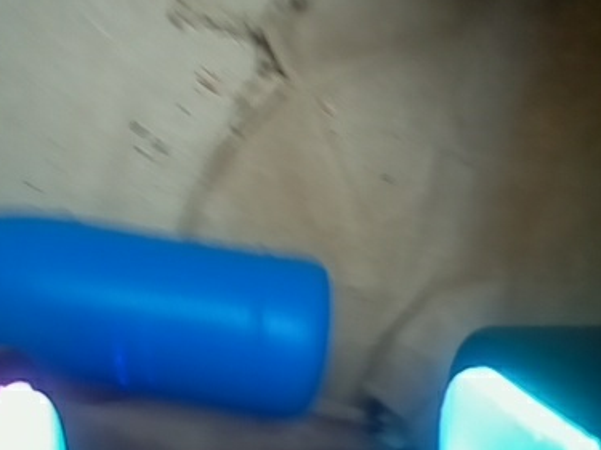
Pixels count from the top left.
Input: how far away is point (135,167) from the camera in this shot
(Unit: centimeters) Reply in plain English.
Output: It's roughly 12.9 centimetres from the lens.
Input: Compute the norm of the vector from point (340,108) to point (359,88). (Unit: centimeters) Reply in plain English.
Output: Around 0.8 centimetres, point to point.
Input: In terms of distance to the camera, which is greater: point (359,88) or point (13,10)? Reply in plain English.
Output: Point (359,88), by depth.
